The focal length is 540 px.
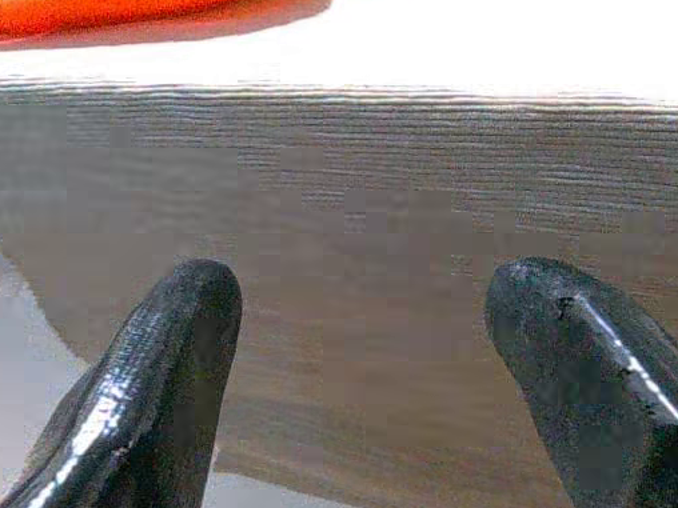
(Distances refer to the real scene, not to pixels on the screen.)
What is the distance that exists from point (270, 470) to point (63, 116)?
0.500 ft

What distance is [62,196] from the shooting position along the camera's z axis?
156 mm

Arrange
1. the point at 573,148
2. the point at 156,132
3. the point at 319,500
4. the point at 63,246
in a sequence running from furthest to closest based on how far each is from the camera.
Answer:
the point at 319,500
the point at 63,246
the point at 156,132
the point at 573,148

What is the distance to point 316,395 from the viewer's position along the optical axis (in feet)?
0.567

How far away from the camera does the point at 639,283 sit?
10.8 centimetres

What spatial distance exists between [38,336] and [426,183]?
18.3cm

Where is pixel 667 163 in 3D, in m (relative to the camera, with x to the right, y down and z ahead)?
(0.059, -0.016, 0.098)

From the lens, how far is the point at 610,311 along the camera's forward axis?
74 mm

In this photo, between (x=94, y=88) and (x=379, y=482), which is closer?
(x=94, y=88)

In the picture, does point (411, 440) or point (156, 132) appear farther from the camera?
point (411, 440)

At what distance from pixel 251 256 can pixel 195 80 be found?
4.8 cm

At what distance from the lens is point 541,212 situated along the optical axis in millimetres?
108

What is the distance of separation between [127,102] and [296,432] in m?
0.124

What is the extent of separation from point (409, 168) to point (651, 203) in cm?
4.7

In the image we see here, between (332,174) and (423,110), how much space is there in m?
0.026

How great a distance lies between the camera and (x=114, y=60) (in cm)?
14.7

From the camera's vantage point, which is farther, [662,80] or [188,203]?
[188,203]

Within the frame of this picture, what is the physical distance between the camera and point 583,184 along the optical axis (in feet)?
0.339

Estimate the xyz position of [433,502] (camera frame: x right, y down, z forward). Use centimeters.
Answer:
(3.3, 8.7, 18.9)

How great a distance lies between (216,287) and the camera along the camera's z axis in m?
0.090

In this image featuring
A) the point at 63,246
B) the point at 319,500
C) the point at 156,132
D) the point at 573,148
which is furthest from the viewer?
the point at 319,500

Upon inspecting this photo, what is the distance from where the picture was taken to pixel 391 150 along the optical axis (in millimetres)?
116

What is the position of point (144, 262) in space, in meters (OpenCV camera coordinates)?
(-0.059, 0.002, 0.161)
